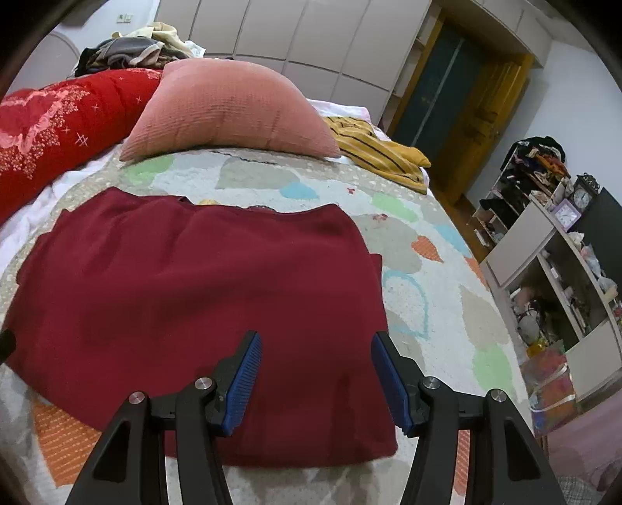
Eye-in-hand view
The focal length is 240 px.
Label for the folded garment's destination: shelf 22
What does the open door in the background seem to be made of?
Wood
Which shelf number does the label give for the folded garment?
The label gives shelf 22 for the folded garment.
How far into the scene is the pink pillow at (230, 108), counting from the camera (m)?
0.313 m.
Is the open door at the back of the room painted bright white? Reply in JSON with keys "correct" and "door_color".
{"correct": false, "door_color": "golden brown"}
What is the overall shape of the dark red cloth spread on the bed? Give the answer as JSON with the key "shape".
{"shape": "roughly rectangular with rounded corners"}
